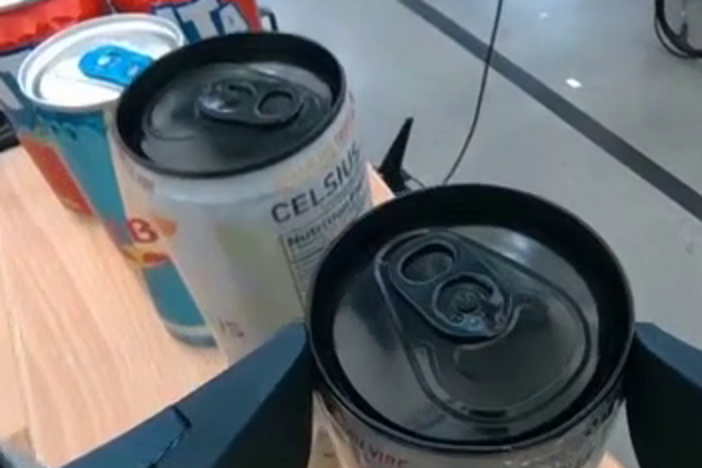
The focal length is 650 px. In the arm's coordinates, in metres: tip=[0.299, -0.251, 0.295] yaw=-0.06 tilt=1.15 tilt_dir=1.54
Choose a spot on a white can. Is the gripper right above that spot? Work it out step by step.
White can: pixel (471, 303)
Going straight down, the gripper lands at: (475, 348)
Offset right in the picture: about 0.000 m
Offset up in the picture: about 0.005 m
Picture right, in the arm's axes = (cos(yaw), sin(yaw)) = (cos(-0.06), sin(-0.06)) = (0.998, -0.060)
Picture up, in the arm's axes = (-sin(yaw), cos(yaw)) = (0.060, 0.998)
Move = offset right * picture right + offset up * picture up = 0.000 * (0.998, -0.060) + 0.005 * (0.060, 0.998) = (0.000, 0.005) m
Target = tip + move = (0.299, -0.251) + (0.000, 0.005) = (0.299, -0.246) m
Length of the move = sqrt(0.000^2 + 0.005^2) = 0.005 m
Lined up (within 0.02 m)? 0.005 < 0.02, so yes
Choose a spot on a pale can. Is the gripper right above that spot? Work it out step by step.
Pale can: pixel (231, 157)
Going straight down, the gripper lands at: (475, 348)
Offset right in the picture: about -0.051 m
Offset up in the picture: about 0.050 m
Picture right, in the arm's axes = (cos(yaw), sin(yaw)) = (cos(-0.06), sin(-0.06)) = (0.998, -0.060)
Picture up, in the arm's axes = (-sin(yaw), cos(yaw)) = (0.060, 0.998)
Move = offset right * picture right + offset up * picture up = -0.051 * (0.998, -0.060) + 0.050 * (0.060, 0.998) = (-0.048, 0.053) m
Target = tip + move = (0.299, -0.251) + (-0.048, 0.053) = (0.251, -0.198) m
Length of the move = sqrt((-0.048)^2 + 0.053^2) = 0.072 m
Lined up (within 0.02 m)? 0.072 >= 0.02, so no
